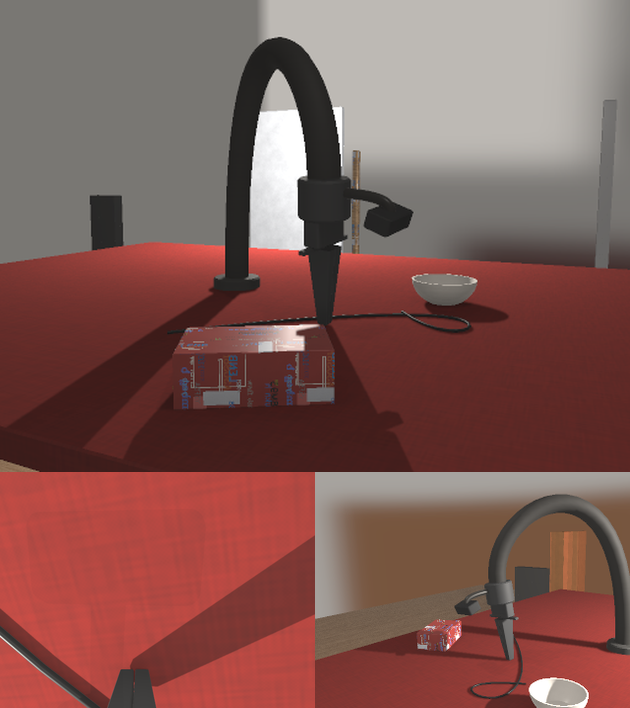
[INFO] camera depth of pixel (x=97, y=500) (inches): 6
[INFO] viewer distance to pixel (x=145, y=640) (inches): 7
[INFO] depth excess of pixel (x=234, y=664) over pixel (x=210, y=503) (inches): 1
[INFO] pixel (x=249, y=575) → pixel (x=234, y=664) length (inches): 2
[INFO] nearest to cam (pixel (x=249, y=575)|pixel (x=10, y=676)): pixel (x=249, y=575)
